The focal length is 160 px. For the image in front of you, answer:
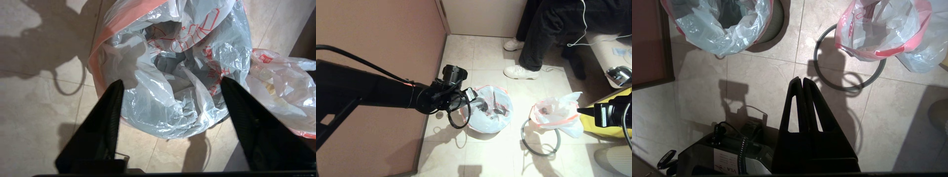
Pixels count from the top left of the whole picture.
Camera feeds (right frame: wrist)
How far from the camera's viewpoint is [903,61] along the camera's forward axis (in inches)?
20.86

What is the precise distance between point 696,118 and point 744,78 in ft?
1.231

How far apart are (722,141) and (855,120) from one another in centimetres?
51.0

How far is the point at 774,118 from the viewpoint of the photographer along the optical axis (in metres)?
0.723

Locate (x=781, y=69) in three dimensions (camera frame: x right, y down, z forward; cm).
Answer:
(-3.7, -7.5, 65.9)

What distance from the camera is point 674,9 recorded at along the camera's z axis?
40.1cm

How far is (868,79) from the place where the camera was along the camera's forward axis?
58.9cm

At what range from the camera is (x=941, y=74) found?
533 mm

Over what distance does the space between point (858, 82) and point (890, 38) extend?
35.5 cm

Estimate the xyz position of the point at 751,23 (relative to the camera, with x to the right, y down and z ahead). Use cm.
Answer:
(-9.1, -15.0, 36.8)

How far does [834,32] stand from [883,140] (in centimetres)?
47.0

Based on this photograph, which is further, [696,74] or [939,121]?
[696,74]

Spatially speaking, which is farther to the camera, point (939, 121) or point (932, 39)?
point (939, 121)

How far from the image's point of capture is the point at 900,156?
63.3 cm

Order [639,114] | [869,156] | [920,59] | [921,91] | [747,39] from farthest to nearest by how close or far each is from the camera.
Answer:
[639,114], [869,156], [921,91], [920,59], [747,39]

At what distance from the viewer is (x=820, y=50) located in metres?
0.603

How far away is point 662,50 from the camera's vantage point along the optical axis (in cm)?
72.4
